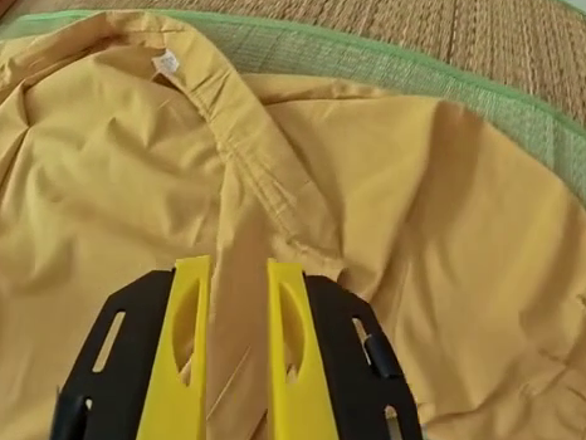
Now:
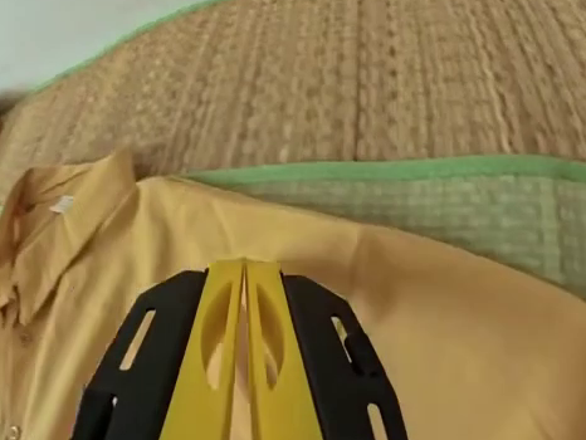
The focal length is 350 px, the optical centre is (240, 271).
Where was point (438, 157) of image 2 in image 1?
[494, 81]
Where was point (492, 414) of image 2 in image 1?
[518, 206]
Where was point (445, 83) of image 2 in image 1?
[503, 50]
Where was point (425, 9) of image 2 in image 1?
[498, 6]
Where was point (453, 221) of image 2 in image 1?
[500, 113]
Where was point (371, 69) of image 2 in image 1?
[461, 22]
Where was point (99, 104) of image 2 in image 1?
out of view
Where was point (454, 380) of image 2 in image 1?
[500, 183]
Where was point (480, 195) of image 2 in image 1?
[515, 107]
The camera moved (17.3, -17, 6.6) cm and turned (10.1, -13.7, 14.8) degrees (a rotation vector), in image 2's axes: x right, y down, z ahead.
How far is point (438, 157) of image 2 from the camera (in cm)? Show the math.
Match in image 1: (494, 81)
Lens distortion: too large to triangulate
Estimated depth ≈ 21.4 cm
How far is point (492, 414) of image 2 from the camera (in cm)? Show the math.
Match in image 1: (518, 206)
Lens distortion: too large to triangulate
Estimated depth ≈ 15.0 cm
